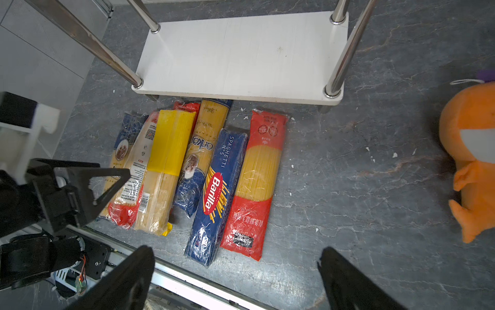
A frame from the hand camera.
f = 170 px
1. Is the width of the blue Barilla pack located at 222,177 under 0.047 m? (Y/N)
N
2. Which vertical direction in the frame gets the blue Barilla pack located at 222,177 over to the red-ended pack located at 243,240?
down
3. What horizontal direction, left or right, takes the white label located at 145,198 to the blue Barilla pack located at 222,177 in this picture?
right
